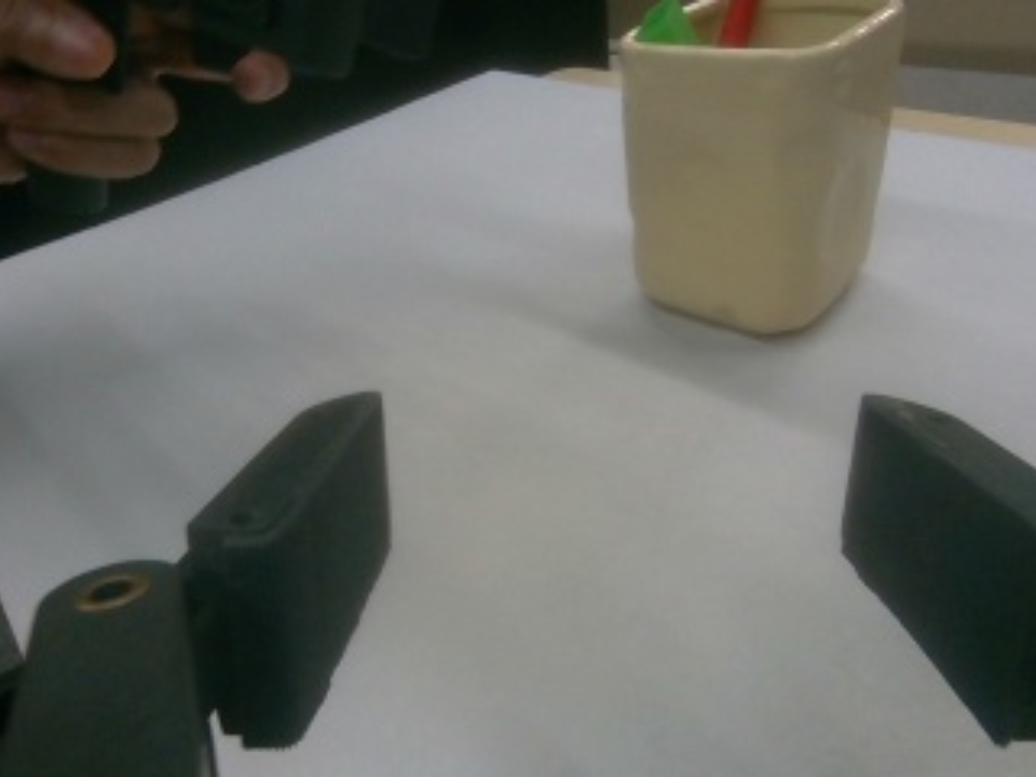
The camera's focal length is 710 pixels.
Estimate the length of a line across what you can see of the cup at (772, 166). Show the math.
Real size ≈ 9.7 cm
Opposite edges: (629, 166), (882, 166)
Apparent size = 882 - 629 = 253 px
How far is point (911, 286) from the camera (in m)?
0.30
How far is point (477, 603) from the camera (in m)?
0.21
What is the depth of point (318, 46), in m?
0.18
